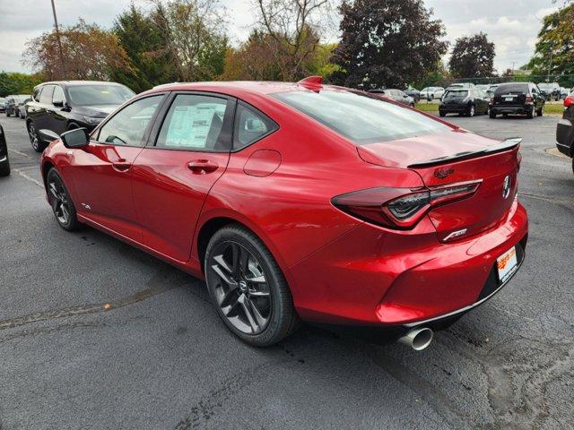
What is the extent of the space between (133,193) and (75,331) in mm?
1035

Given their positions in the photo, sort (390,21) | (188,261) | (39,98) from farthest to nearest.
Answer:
(390,21) > (39,98) > (188,261)

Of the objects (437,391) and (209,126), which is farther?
(209,126)

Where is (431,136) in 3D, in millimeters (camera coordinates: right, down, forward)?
(831, -450, 2484)

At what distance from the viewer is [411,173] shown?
1.91 metres

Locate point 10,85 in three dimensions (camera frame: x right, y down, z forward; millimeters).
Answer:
(-40083, -18774, 62719)

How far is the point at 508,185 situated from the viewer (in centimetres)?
237

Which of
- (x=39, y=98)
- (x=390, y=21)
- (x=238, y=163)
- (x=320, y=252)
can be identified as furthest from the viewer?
(x=390, y=21)

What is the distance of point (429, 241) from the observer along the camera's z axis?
1.93 m

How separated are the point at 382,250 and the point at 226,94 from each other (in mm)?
1498

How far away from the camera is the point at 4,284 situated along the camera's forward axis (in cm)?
347

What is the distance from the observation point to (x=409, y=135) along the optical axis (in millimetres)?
2467

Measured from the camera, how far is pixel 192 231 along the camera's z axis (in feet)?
9.04

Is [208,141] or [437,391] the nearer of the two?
[437,391]

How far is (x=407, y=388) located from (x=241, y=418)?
0.85 meters

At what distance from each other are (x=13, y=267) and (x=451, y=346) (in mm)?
3623

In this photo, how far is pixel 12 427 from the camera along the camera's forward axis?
1994 millimetres

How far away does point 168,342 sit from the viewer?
2.65 m

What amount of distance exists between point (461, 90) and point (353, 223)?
2148cm

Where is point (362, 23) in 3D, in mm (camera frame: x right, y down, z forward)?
(5788, -14623, 33062)

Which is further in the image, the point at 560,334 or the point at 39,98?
the point at 39,98

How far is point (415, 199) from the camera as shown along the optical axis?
1.88 meters

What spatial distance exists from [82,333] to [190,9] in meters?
32.0
